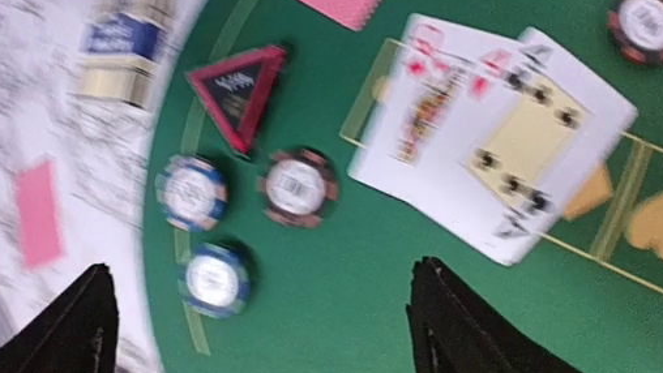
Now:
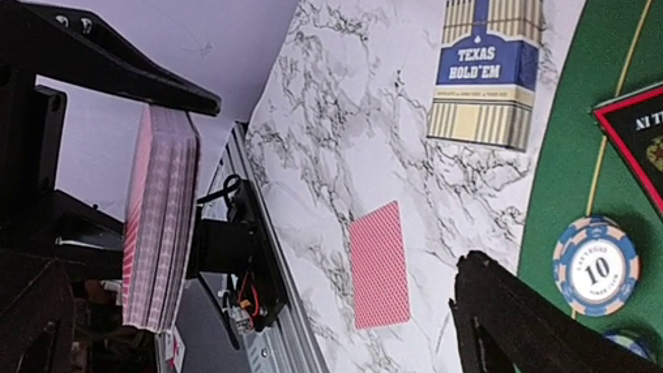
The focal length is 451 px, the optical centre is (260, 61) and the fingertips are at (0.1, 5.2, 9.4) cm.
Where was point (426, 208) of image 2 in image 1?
[70, 157]
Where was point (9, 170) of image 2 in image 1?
out of view
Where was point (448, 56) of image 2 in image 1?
[91, 30]
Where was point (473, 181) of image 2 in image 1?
[104, 133]
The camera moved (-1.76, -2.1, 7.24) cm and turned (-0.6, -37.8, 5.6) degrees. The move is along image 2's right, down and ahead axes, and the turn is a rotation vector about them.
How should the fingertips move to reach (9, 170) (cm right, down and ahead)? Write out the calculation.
Match in image 1: out of view, so can't triangulate
Estimated depth ≈ 15.8 cm
Right of the camera ≈ -10.1 cm
Down from the camera ≈ 4.3 cm
From the fingertips = (right, down, depth) - fingertips = (-10.1, 4.3, 15.8) - (0.1, 5.2, 9.4) = (-10.2, -0.9, 6.4) cm
Between the fingers? no
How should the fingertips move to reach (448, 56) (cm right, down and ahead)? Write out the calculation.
Match in image 1: (91, 30)
Lens distortion: too large to triangulate
Estimated depth ≈ 26.2 cm
Right of the camera ≈ 11.6 cm
Down from the camera ≈ -0.3 cm
From the fingertips = (right, down, depth) - fingertips = (11.6, -0.3, 26.2) - (0.1, 5.2, 9.4) = (11.5, -5.5, 16.8) cm
Between the fingers? no
